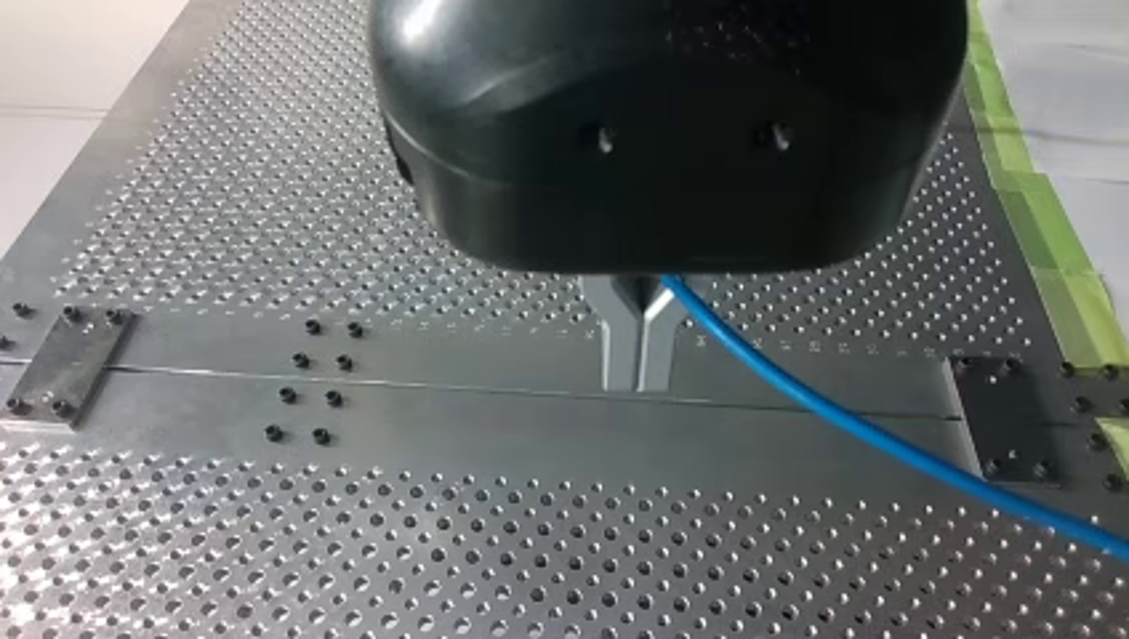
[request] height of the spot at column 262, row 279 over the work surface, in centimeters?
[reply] 0.0 centimeters.
